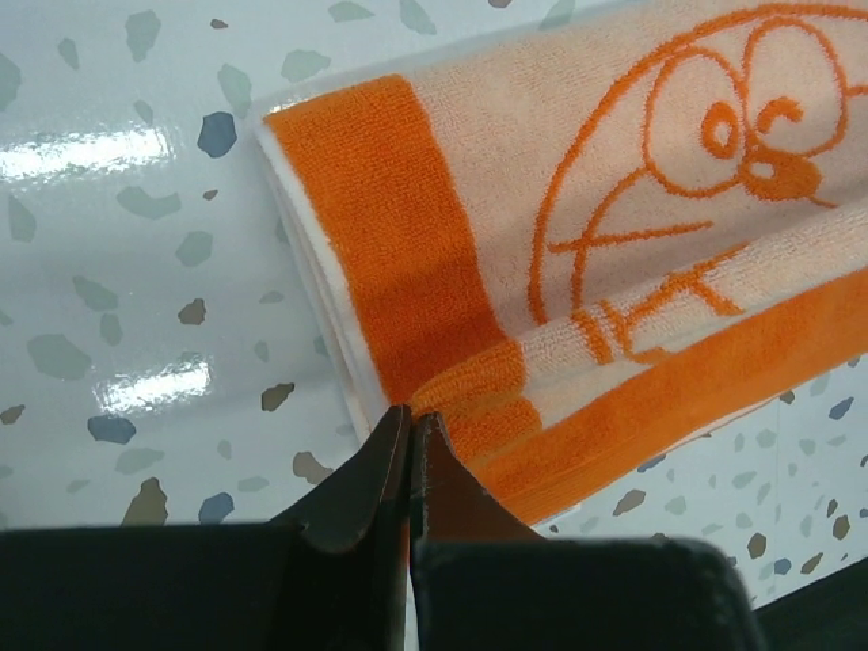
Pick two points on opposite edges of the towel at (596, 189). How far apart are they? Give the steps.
Real span: about 19.2 cm
Edges: (554, 32), (667, 450)
Span in pixels = sqrt((667 - 554)^2 + (450 - 32)^2) = 433 px
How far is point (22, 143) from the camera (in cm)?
16.6
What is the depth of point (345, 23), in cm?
18.5
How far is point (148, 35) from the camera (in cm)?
16.9
